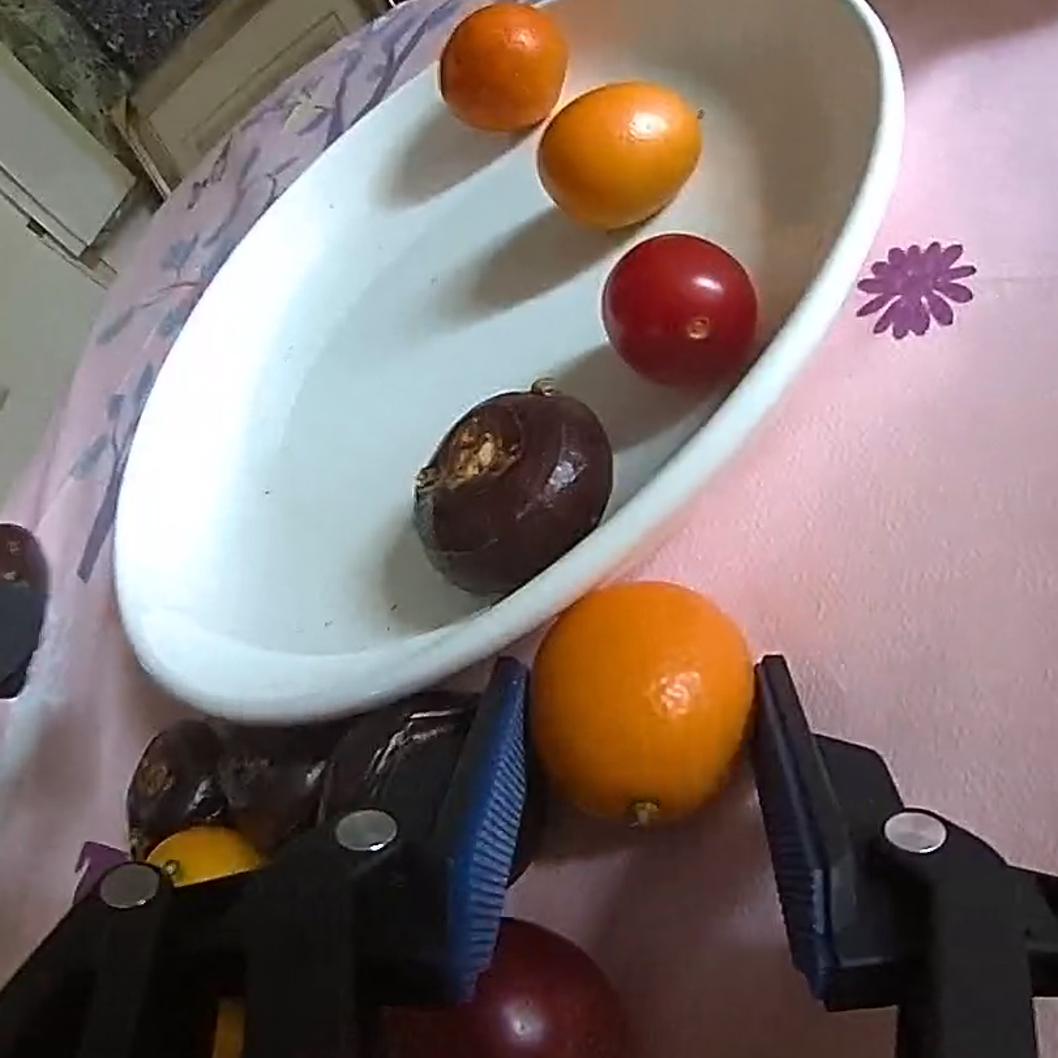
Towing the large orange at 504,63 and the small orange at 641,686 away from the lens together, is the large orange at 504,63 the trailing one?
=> No.
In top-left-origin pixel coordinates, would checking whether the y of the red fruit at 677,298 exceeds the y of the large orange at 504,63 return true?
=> Yes.
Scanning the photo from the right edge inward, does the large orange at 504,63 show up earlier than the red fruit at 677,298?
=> No.
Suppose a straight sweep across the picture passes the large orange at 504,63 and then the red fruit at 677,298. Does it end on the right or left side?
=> Right.
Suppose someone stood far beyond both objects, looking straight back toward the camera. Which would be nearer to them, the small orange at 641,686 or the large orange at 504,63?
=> The large orange.
